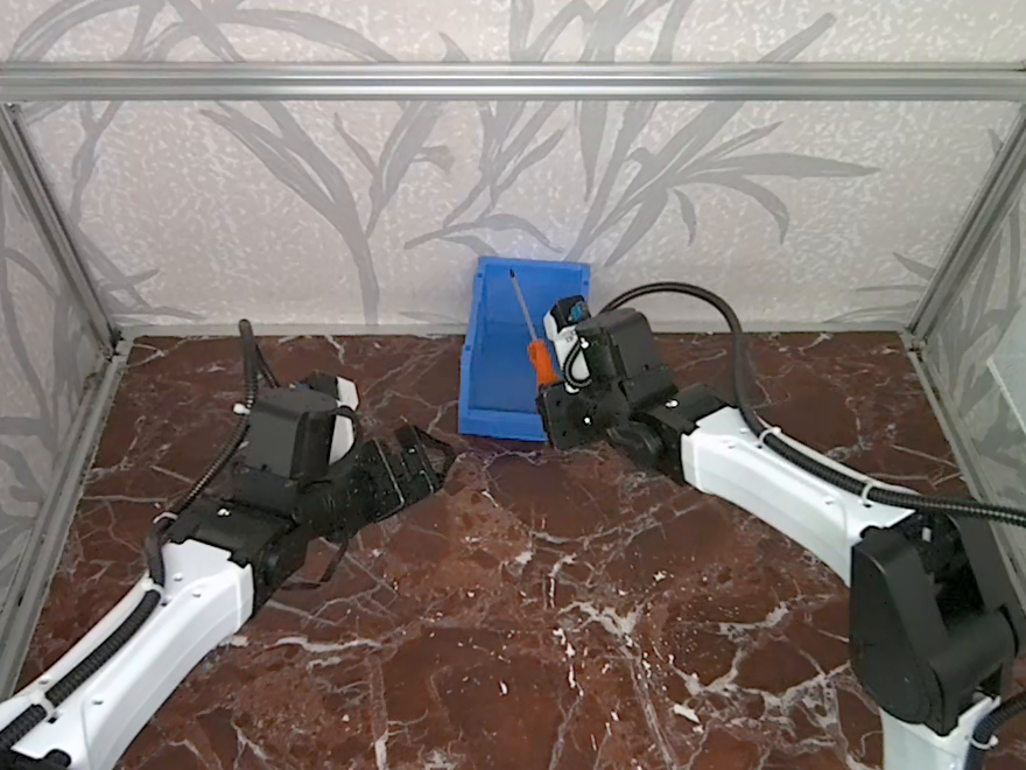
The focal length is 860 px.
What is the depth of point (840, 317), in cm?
127.9
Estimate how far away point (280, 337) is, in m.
1.245
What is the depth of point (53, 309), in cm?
115.1
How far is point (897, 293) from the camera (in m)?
1.241
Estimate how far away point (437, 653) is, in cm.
92.6
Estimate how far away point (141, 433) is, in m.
1.119
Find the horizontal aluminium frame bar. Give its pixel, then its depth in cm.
(7, 82), 95.5 cm
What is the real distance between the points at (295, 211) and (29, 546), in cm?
53.8
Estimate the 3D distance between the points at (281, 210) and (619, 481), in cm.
55.8
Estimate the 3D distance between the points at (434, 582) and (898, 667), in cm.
55.2
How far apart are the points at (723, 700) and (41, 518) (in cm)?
85.3
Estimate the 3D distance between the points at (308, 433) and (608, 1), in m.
0.595
